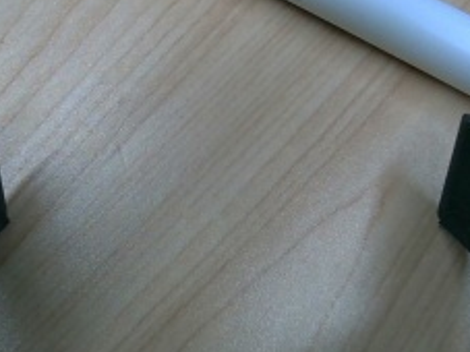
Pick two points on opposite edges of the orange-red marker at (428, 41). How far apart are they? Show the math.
True size ≈ 1.4 cm
Opposite edges: (418, 65), (446, 5)
Size in pixels = √((446 − 418)² + (65 − 5)²) = 66 px
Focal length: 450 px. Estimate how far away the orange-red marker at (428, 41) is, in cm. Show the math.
Depth = focal length × true size / size in pixels = 450 × 1.4 / 66 = 9.5 cm
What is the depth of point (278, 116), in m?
0.103
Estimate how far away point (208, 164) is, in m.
0.099
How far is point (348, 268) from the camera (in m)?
0.091
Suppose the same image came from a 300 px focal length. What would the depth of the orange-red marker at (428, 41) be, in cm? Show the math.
Depth = focal length × true size / size in pixels = 300 × 1.4 / 66 = 6.4 cm
